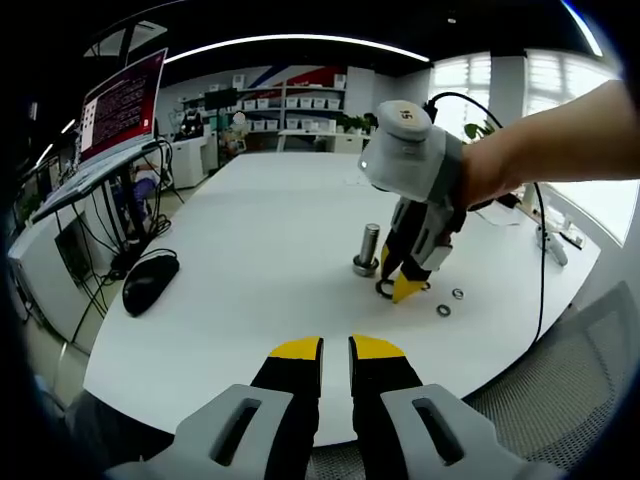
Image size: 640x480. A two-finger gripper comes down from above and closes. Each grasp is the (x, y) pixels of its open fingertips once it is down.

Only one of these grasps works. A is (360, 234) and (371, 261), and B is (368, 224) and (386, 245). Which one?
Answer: A

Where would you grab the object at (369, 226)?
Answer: [[358, 240], [380, 255]]

